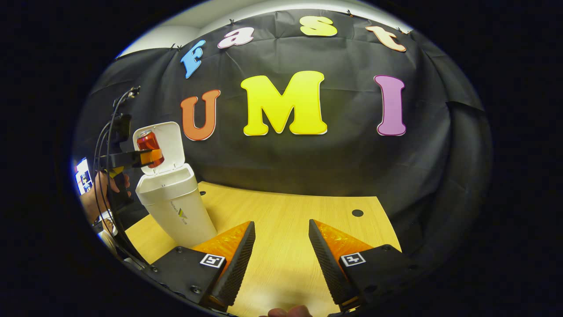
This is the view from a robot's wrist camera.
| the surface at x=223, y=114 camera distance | 0.602 m |
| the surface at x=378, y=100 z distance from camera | 0.406 m |
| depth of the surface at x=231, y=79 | 0.536 m |
